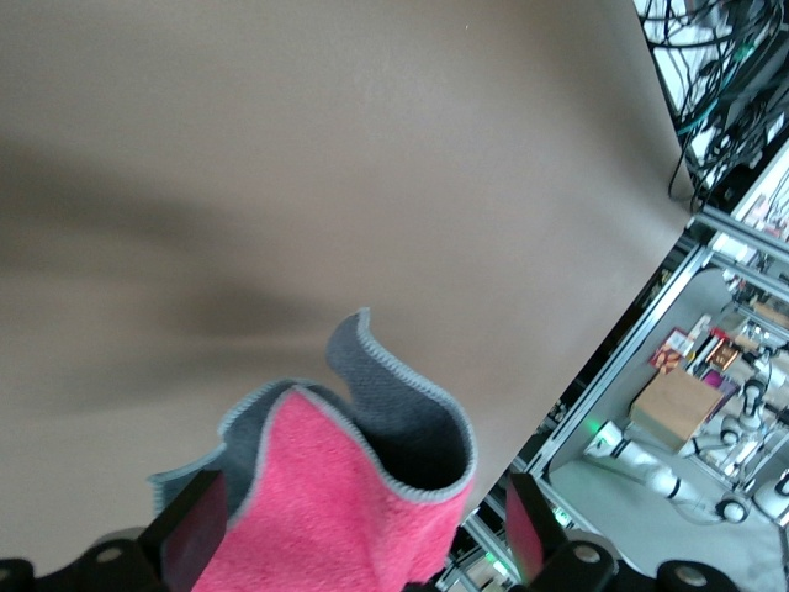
### Estimate the straight-line distance from the gripper tips to the towel at x=351, y=492. Report lengths in mm.
~47 mm

